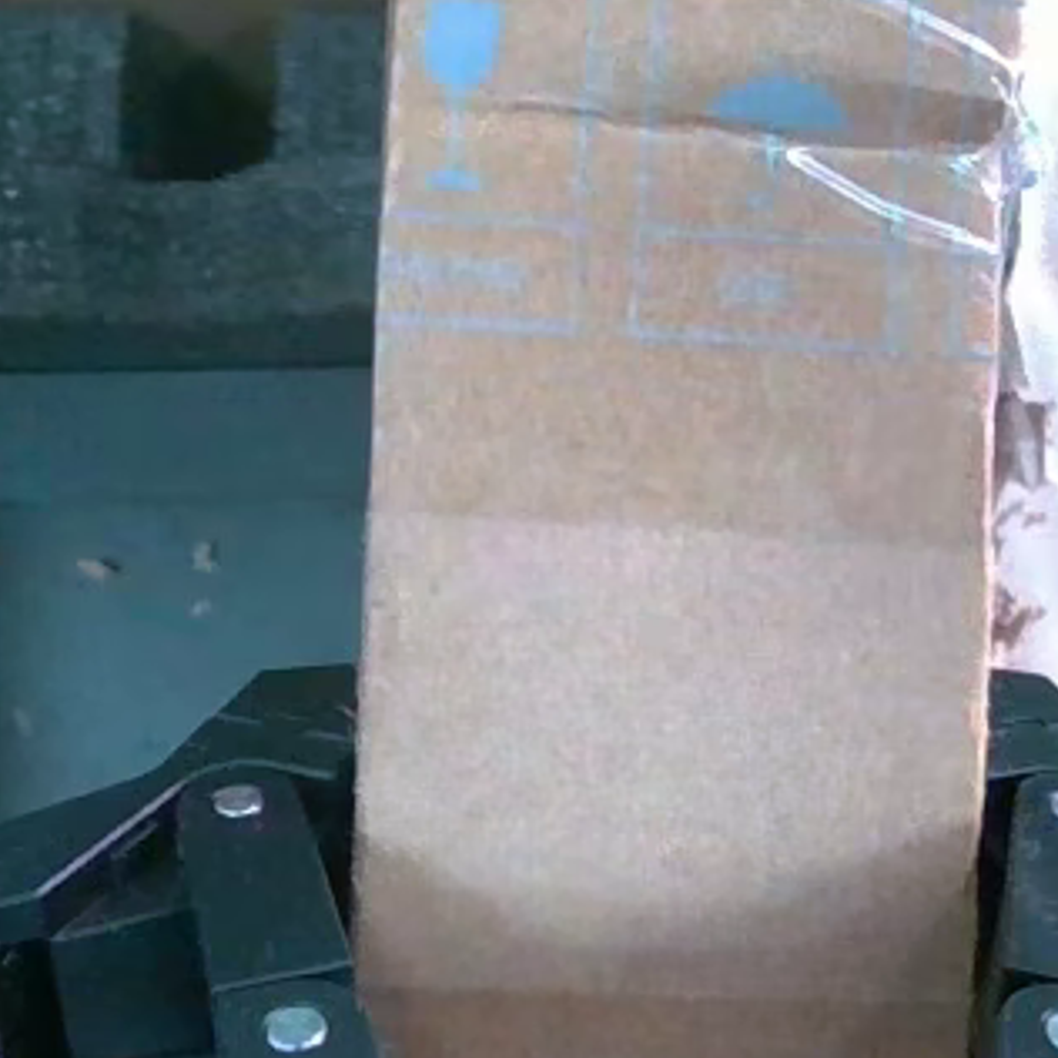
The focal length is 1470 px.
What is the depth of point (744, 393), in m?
0.11
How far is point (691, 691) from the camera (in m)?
0.12
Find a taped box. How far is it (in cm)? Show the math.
Position in the image: (701, 172)
Opposite edges: (372, 501), (981, 526)
Size in pixels = sqrt((981 - 372)^2 + (526 - 501)^2) = 610 px
Real size ≈ 4.8 cm
Distance from the camera = focal length * real size / size in pixels = 1470 * 4.8 / 610 = 11.6 cm
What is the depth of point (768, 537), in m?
0.11
